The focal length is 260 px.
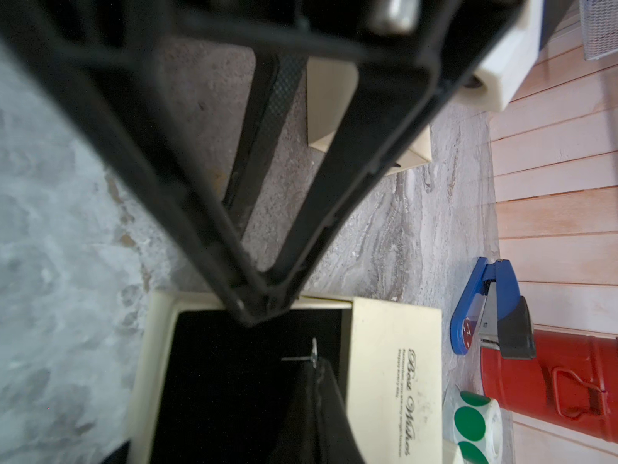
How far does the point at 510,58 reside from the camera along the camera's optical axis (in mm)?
78

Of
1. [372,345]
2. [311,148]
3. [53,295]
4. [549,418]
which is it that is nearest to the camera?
[53,295]

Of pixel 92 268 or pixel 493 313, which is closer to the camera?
pixel 92 268

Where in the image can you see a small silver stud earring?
(314, 351)

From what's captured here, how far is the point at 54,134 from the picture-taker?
74 millimetres

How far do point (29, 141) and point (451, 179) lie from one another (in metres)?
0.334

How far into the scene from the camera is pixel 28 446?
65 millimetres

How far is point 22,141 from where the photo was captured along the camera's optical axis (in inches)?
2.73

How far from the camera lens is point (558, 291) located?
0.402 m

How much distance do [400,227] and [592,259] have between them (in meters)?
0.407

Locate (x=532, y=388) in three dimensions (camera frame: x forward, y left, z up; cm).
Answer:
(26.9, -23.7, -15.4)

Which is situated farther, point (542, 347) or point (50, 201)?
point (542, 347)

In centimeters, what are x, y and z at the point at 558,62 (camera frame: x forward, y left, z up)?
(44.9, -45.1, 28.5)

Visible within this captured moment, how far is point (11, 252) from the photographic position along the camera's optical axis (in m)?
0.066

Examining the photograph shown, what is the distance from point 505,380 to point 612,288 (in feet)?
0.810

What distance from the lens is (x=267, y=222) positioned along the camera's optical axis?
11.8 centimetres

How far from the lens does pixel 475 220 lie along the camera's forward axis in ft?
1.154

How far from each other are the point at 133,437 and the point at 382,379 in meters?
0.086
